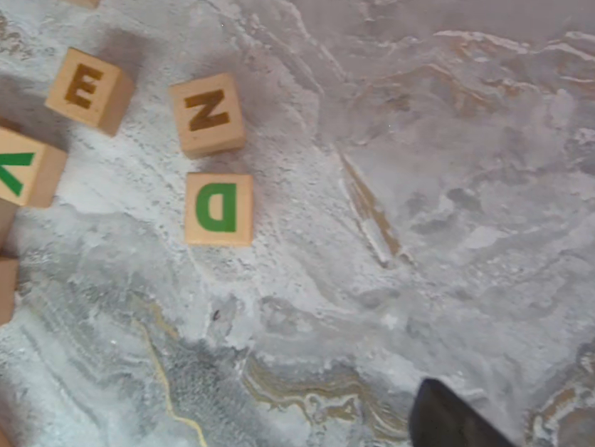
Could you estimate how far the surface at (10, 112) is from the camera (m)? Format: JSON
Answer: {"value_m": 0.227}
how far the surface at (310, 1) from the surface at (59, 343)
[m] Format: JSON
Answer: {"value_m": 0.207}
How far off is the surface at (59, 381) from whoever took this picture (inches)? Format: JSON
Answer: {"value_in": 9.0}
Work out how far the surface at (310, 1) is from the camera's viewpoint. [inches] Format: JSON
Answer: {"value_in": 9.7}
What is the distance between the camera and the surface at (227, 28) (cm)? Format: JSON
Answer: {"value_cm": 24.2}
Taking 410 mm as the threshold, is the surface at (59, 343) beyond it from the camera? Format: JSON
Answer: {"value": false}
